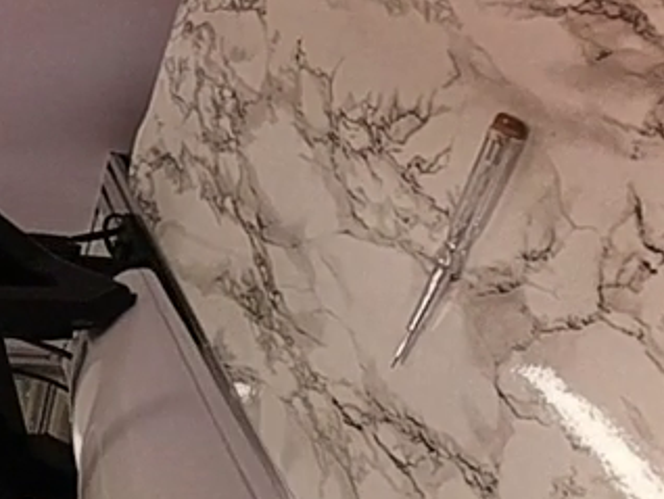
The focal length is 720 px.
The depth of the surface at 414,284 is 34.8 cm.
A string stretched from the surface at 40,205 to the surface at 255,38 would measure 38.7 cm.
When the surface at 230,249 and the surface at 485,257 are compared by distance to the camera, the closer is the surface at 485,257.
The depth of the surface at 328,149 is 42.2 cm.
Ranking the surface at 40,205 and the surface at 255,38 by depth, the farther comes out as the surface at 40,205.
